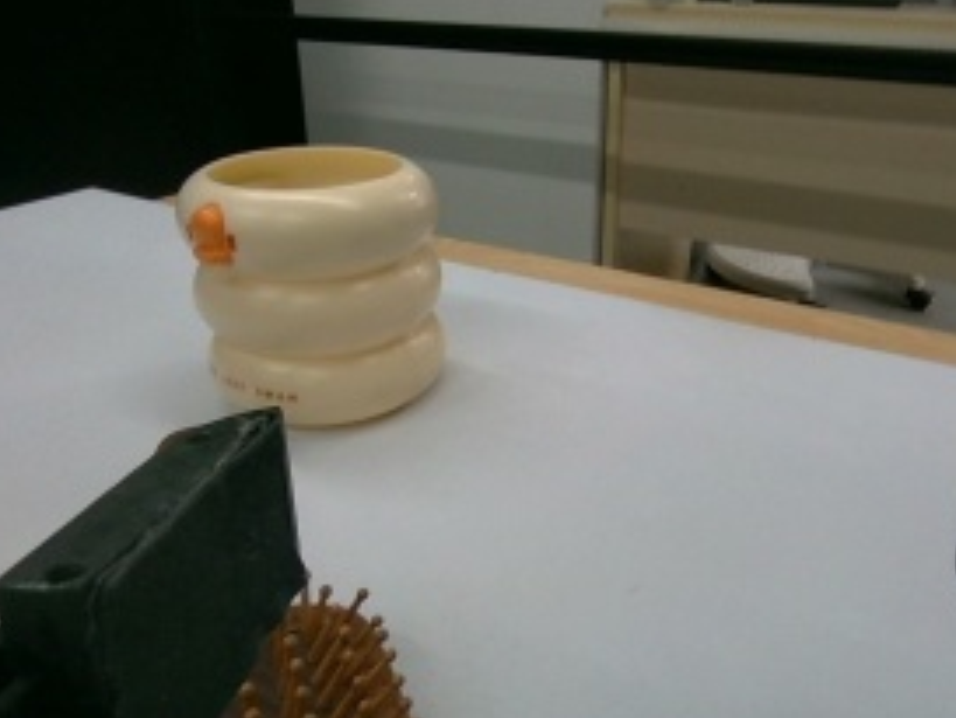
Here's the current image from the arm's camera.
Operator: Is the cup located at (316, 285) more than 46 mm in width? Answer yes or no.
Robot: Yes
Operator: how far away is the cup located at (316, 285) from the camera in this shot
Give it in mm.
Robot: Estimated at 289 mm.
